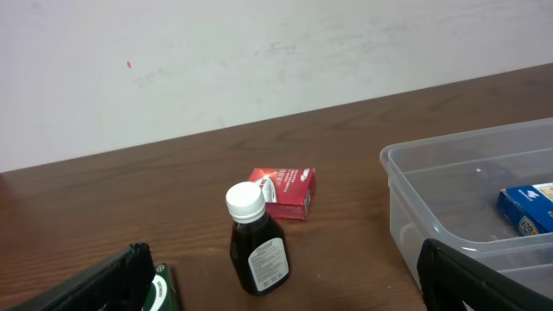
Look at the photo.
How far would my fingertips travel in a straight line to get to the blue box at pixel <524, 201>? Use a full sentence.
The gap from the gripper tips to the blue box at pixel <524, 201> is around 29 cm.

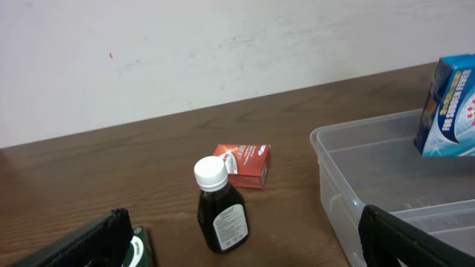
How far would my fingertips travel in a straight line to get to the red box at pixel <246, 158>? Use a full sentence.
The gap from the gripper tips to the red box is around 26 cm.

